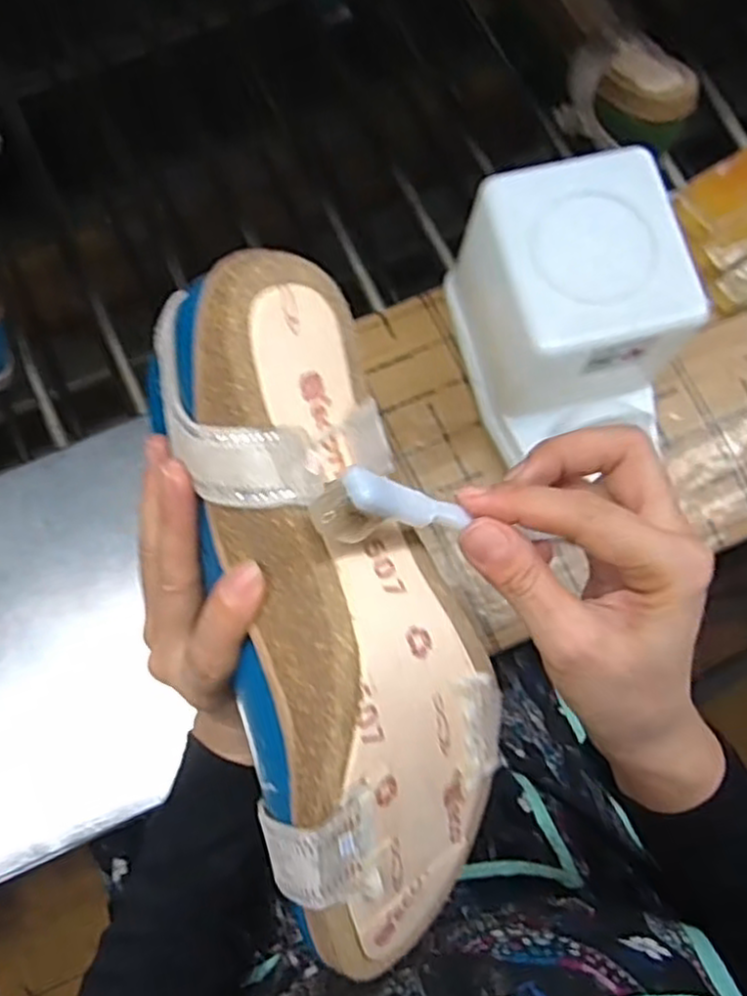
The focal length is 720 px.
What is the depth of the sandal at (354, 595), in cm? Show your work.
Edge pixels: (236, 251), (425, 935)
Real size ≈ 25.2 cm
Size in the image = √((425 - 236)² + (935 - 251)²) = 710 px
Distance = focal length · real size / size in the image = 720 · 25.2 / 710 = 25.6 cm
